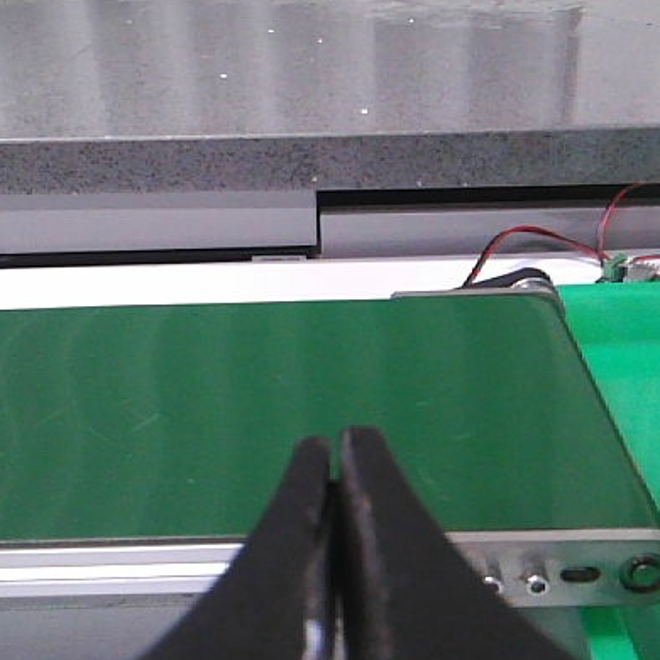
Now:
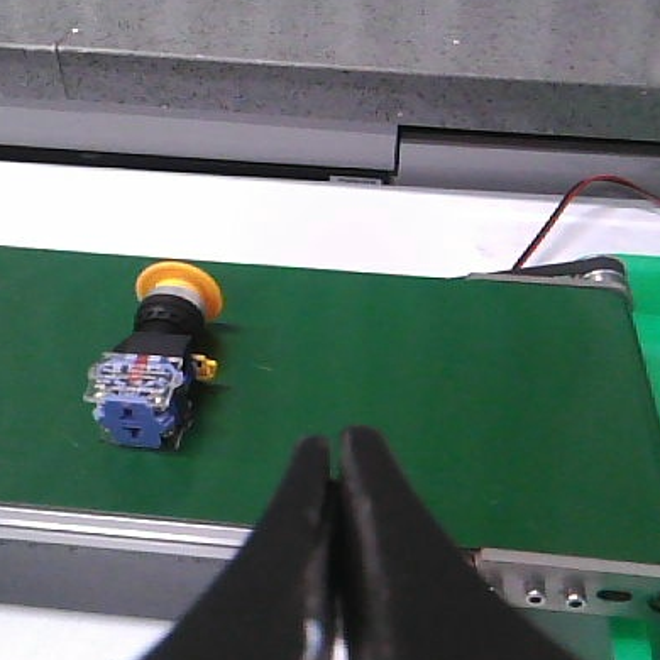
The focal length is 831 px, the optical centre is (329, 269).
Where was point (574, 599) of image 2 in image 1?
[535, 581]
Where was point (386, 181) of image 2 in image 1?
[310, 257]
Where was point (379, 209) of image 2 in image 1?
[304, 279]
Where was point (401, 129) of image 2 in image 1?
[319, 198]
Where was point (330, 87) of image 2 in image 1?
[242, 157]
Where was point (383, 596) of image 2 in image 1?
on the gripper
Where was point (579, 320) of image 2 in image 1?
[510, 323]
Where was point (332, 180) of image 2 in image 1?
[255, 259]
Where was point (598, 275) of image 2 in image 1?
[524, 283]
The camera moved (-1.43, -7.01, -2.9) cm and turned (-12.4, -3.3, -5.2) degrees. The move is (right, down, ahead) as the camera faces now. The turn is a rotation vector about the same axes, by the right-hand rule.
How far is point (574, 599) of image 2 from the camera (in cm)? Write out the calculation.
In image 1: (535, 581)
Lens distortion: small
With the camera's turn undone = (535, 581) rotated by (12.4, 3.3, 5.2) degrees = (553, 410)
Shift in y = 410 - 599 = -189 px
Pixels from centre = 410 - 269 = 141 px
Depth = (focal length * move down - pixels from centre * move ahead) / shift = (831 * (-7.01) - 141 * (-2.9)) / (-189) = (-5825.31 - (-408.9)) / (-189) = -5416.41 / (-189) = 28.7 cm
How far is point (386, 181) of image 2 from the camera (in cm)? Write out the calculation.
In image 1: (310, 257)
Lens distortion: small
With the camera's turn undone = (310, 257) rotated by (12.4, 3.3, 5.2) degrees = (368, 74)
Shift in y = 74 - 181 = -107 px
Pixels from centre = 74 - 269 = -195 px
Depth = (focal length * move down - pixels from centre * move ahead) / shift = (831 * (-7.01) - (-195) * (-2.9)) / (-107) = (-5825.31 - 565.5) / (-107) = -6390.81 / (-107) = 59.7 cm
